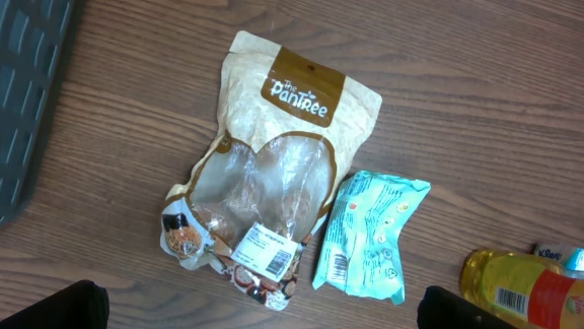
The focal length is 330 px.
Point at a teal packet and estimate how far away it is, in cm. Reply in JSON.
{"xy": [371, 239], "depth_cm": 29.8}
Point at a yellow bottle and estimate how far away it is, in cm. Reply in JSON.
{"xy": [523, 289], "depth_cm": 26.8}
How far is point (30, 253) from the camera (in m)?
0.30
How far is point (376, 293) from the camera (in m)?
0.29
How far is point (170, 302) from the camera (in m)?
0.30
